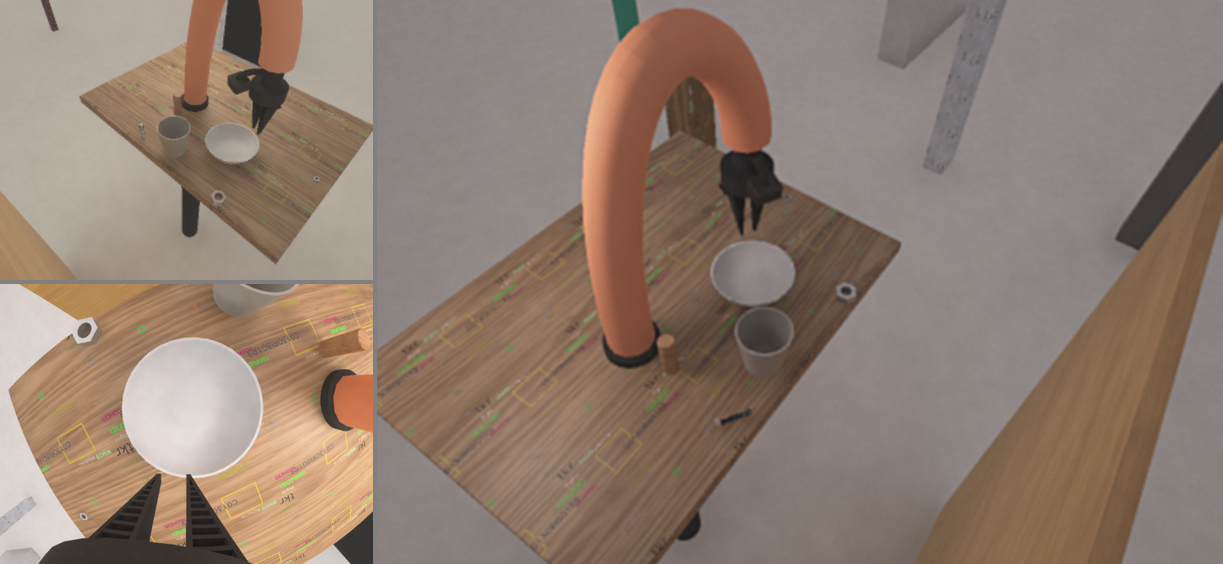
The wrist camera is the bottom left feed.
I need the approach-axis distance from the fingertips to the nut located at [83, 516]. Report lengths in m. 0.071
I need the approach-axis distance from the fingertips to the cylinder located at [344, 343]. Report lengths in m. 0.025
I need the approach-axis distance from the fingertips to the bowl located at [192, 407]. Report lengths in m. 0.074
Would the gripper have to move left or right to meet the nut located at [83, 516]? left
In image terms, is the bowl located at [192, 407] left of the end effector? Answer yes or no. No.
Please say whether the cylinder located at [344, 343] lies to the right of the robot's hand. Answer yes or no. Yes.
